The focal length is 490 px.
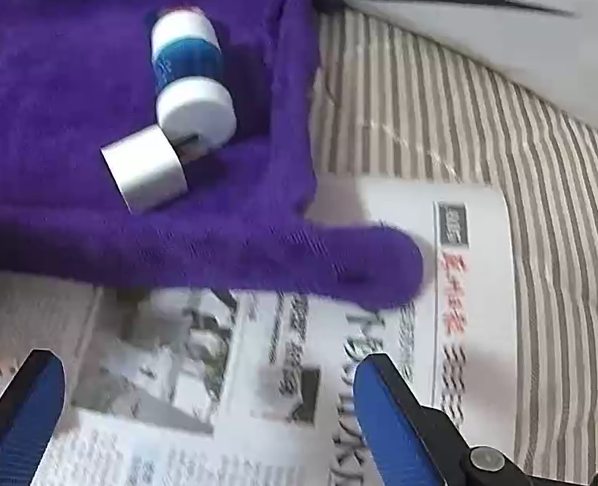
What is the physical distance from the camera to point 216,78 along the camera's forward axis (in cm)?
21.6

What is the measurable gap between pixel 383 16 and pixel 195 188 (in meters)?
0.17

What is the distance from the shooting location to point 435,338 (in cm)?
18.5

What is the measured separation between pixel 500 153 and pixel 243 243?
0.501 feet

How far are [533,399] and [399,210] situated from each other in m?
0.10

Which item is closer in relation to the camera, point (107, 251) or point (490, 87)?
point (107, 251)

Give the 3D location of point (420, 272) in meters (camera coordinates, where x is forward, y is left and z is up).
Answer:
(0.183, -0.047, -0.011)

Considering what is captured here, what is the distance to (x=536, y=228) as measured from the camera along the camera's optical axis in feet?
0.71

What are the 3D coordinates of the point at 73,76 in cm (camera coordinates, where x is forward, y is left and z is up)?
(26.1, 13.5, 10.3)

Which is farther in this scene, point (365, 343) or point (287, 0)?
point (287, 0)

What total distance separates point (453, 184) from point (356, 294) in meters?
0.08

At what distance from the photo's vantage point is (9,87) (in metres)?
0.26

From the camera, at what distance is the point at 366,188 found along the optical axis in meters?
0.22

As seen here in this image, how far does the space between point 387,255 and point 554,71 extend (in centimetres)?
16.4

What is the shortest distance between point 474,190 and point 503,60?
0.10 m

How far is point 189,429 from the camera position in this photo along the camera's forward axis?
16.8 centimetres

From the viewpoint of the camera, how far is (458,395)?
0.569 ft

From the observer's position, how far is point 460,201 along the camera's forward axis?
21.1 centimetres

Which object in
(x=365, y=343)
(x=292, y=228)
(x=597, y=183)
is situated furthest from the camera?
(x=597, y=183)

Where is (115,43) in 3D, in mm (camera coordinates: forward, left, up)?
(275, 114, 129)

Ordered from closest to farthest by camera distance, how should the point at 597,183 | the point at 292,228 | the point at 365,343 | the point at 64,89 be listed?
the point at 292,228, the point at 365,343, the point at 597,183, the point at 64,89

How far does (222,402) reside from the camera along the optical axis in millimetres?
174

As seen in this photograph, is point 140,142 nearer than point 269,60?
Yes
